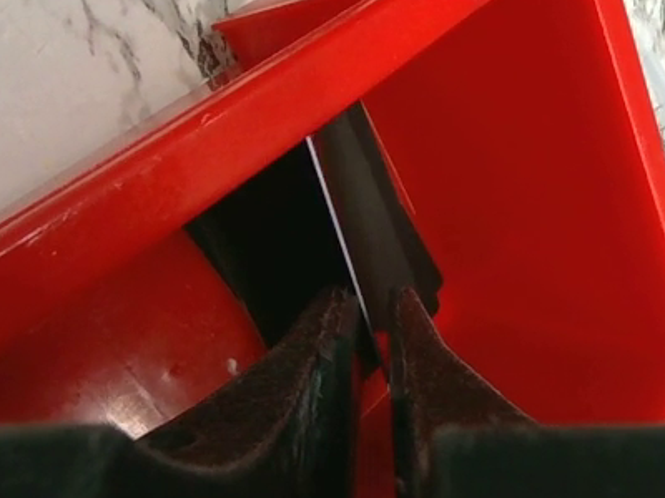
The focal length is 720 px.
Pixel (108, 88) lies at roughly 15.5 centimetres from the camera.
As the crow flies, pixel (295, 63) to pixel (484, 387) is 4.7 centimetres.
Comparing pixel (484, 387) and pixel (29, 43), the smaller distance from the camera belongs to pixel (484, 387).
In camera coordinates, pixel (620, 283) has a depth of 16.1 centimetres.
Of the two, pixel (318, 236) and pixel (173, 475), the farther is pixel (318, 236).
From the lens, pixel (295, 63) is about 8.9 centimetres away.
